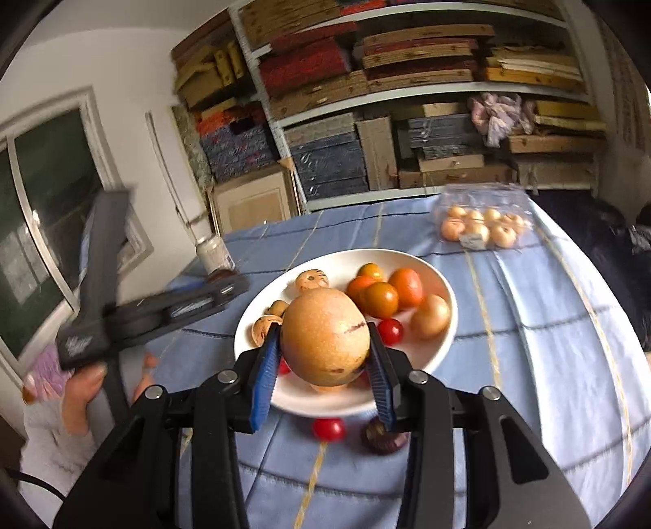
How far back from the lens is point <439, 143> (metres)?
about 1.028 m
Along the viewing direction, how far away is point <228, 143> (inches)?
about 56.2 in
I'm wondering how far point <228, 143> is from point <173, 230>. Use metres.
about 0.669 m
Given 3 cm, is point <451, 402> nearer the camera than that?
no
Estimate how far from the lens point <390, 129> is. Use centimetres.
about 111.5 cm
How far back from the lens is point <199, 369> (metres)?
about 0.302 m
